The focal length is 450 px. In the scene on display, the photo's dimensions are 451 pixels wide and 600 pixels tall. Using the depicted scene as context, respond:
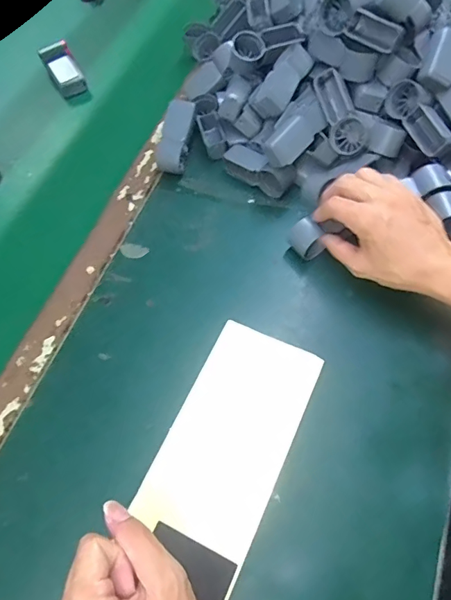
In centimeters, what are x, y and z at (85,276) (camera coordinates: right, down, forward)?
(-15.9, -2.7, 51.0)

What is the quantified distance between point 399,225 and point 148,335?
27.7 cm

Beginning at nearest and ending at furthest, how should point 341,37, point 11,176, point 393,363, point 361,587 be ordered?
1. point 361,587
2. point 393,363
3. point 341,37
4. point 11,176

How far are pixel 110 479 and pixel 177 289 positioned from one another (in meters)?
0.208

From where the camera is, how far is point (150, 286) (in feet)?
1.680

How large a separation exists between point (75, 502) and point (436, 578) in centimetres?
31.1

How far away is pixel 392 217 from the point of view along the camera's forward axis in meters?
0.414

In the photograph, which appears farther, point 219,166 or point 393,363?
point 219,166

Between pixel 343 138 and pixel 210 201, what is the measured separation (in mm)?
175

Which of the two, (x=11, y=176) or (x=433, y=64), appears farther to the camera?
(x=11, y=176)

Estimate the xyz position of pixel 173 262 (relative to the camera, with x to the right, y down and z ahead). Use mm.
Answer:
(-60, -44, 524)

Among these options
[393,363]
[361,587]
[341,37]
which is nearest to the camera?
[361,587]

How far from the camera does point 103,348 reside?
0.473 metres

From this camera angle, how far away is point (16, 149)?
0.643 metres

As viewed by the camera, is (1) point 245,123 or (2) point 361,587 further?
(1) point 245,123

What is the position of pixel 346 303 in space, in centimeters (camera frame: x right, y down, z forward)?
(13.2, 0.3, 48.8)

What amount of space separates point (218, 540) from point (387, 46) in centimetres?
52.1

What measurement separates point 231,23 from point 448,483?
60.1 cm

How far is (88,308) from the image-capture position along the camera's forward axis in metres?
0.495

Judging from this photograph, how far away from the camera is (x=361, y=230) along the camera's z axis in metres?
0.422

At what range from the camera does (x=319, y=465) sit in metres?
0.406

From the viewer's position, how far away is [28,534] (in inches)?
15.48

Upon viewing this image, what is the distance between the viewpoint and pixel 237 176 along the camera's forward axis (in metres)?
0.575
